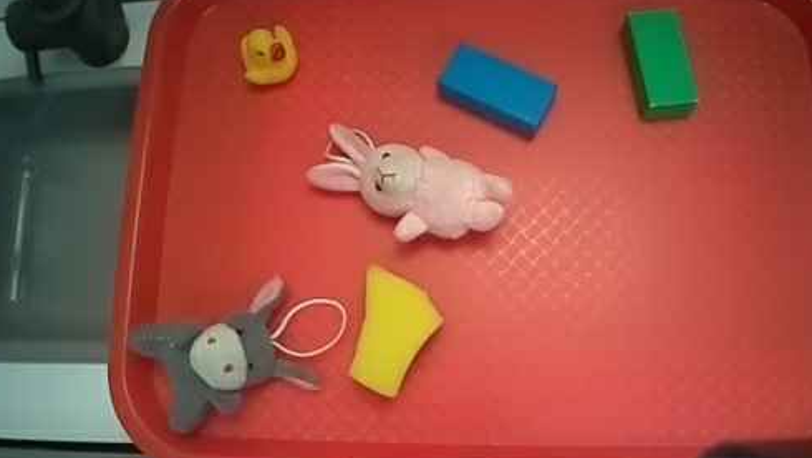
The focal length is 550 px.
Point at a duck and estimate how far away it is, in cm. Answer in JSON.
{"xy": [267, 57], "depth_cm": 29.2}
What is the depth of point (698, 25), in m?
0.306
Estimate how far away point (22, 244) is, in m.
0.304
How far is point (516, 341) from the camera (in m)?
0.285
